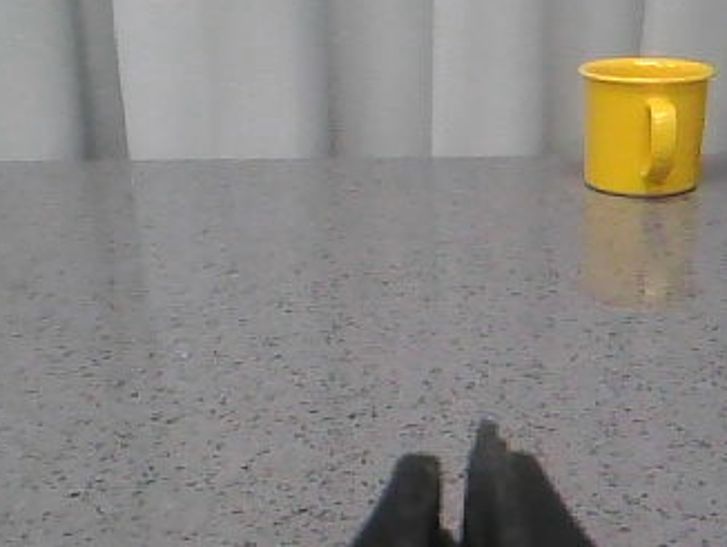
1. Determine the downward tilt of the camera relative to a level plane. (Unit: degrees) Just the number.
19
